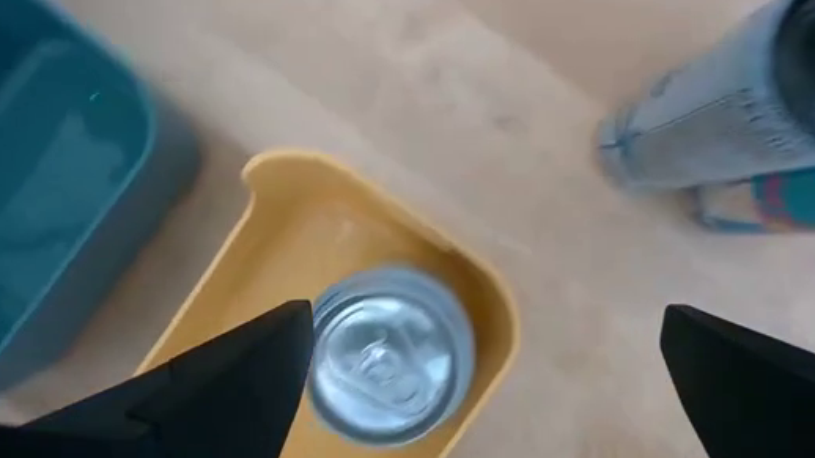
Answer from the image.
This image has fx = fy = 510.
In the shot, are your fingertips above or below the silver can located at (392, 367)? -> Above.
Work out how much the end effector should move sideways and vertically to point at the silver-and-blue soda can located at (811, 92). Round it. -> 10 cm right / 4 cm up.
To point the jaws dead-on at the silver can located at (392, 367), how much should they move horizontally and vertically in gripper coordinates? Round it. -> 3 cm left / 5 cm down.
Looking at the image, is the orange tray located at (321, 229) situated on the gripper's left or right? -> Left.
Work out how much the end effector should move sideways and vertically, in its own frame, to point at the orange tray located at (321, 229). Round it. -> 8 cm left / 5 cm down.
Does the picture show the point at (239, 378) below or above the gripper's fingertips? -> Below.
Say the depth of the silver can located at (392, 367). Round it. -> 17 cm.
